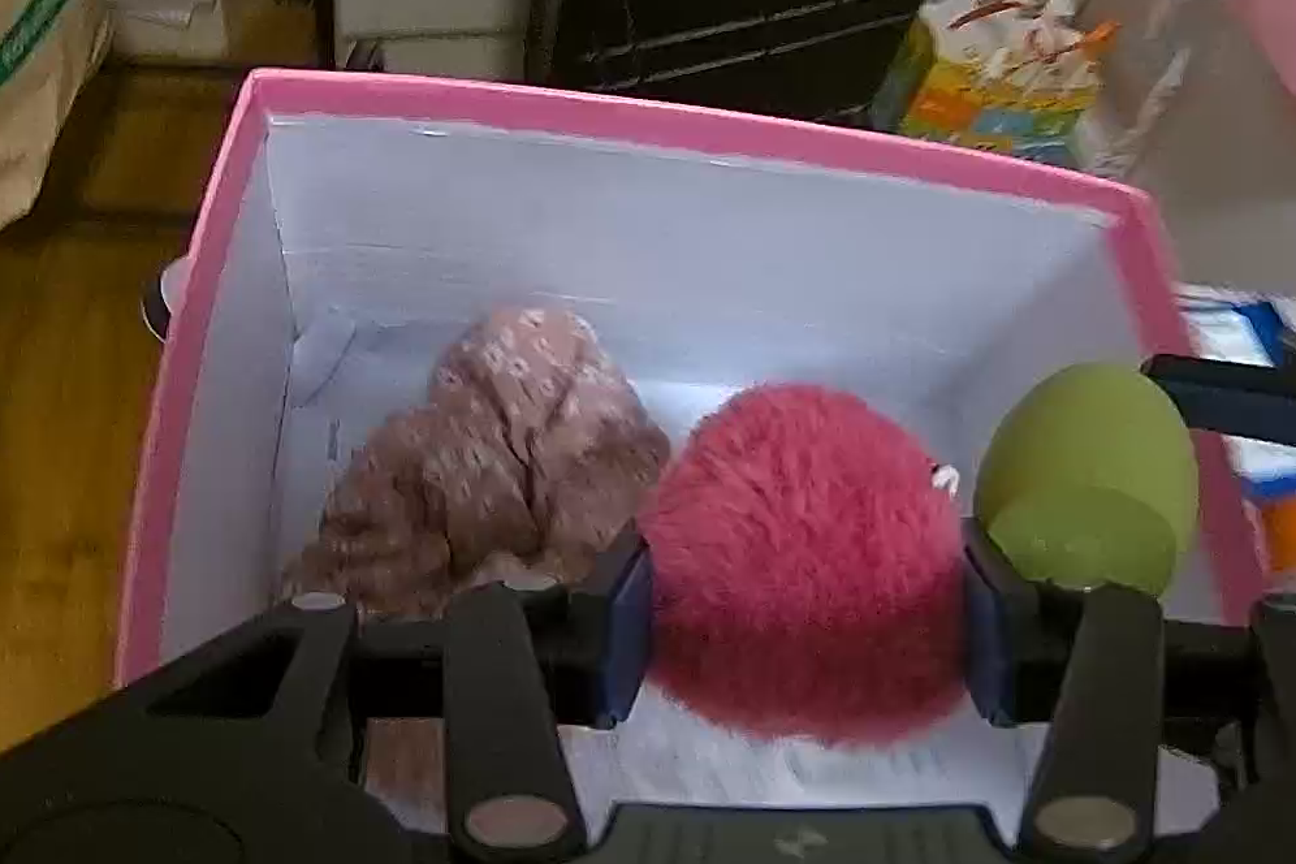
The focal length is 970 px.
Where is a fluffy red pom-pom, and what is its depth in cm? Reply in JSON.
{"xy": [800, 541], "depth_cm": 13.3}
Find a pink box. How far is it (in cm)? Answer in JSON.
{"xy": [375, 212], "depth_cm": 19.5}
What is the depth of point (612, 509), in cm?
21.1
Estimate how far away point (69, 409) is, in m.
0.775
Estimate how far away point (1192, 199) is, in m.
1.171
